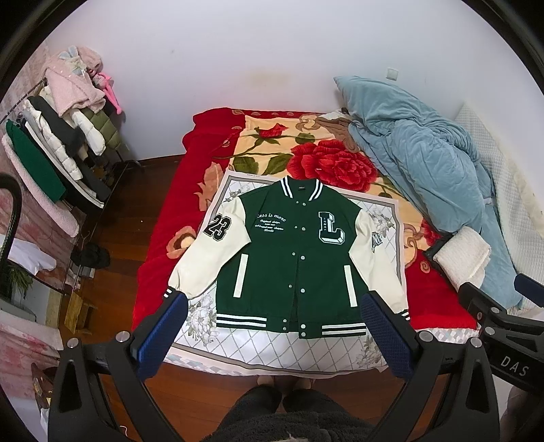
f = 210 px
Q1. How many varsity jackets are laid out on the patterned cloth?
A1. There is one varsity jacket laid out on the cloth.

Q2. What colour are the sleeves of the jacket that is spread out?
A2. The sleeves are cream.

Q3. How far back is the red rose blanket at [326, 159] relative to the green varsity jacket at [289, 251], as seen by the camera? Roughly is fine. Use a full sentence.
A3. With the green varsity jacket at [289, 251] set to zero depth, the red rose blanket at [326, 159] sits at 24 cm.

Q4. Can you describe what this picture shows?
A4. A green and cream varsity jacket lies spread out on a white patterned cloth over a red rose blanket, with a crumpled blue quilt to the right, hanging clothes to the left and black gripper parts at the edges.

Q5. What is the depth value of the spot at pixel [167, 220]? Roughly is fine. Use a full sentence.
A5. The depth of the spot at pixel [167, 220] is 80 cm.

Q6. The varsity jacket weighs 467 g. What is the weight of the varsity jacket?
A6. The varsity jacket weighs 467 g.

